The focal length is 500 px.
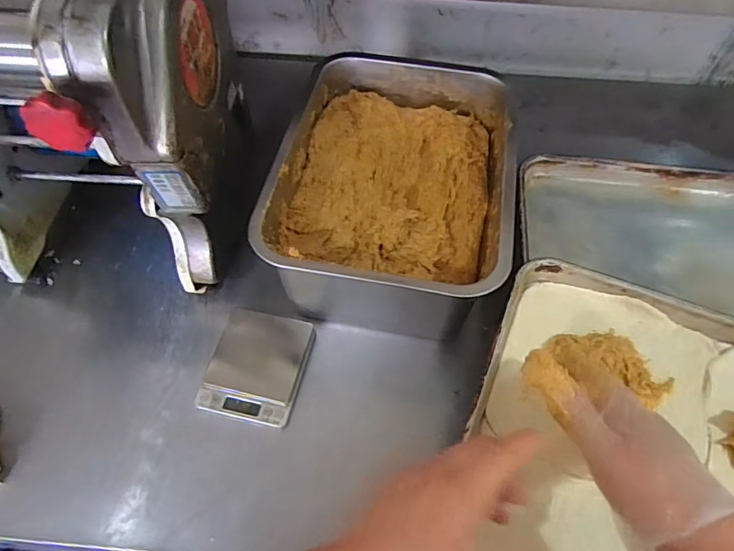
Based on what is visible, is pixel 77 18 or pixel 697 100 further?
pixel 697 100

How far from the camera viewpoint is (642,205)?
24.16 inches

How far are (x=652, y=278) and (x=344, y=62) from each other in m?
0.48

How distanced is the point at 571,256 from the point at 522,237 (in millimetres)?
70

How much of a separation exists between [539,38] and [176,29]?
687 millimetres

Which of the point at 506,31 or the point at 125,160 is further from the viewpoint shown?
the point at 506,31

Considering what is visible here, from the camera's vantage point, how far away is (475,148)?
654 mm

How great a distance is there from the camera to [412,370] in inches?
22.82

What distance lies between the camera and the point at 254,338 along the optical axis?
1.909 feet

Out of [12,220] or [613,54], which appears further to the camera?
[613,54]

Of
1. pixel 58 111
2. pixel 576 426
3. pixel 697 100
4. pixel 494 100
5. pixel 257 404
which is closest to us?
pixel 576 426

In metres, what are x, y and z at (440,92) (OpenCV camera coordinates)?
(0.101, -0.250, 0.681)

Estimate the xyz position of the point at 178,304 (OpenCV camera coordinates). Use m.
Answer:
(-0.237, 0.037, 0.623)

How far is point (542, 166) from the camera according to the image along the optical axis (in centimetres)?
62.4

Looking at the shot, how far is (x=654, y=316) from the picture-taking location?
491mm

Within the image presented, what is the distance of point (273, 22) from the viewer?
887 millimetres

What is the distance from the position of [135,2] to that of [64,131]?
11.5cm

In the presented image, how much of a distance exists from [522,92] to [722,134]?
0.34 meters

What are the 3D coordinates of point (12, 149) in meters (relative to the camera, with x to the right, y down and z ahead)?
(-0.412, -0.146, 0.577)

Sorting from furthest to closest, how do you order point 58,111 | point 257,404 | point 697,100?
point 697,100 → point 257,404 → point 58,111

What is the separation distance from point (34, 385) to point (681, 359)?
2.265 ft

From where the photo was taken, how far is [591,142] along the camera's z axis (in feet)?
2.84

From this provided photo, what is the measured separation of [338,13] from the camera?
34.28 inches
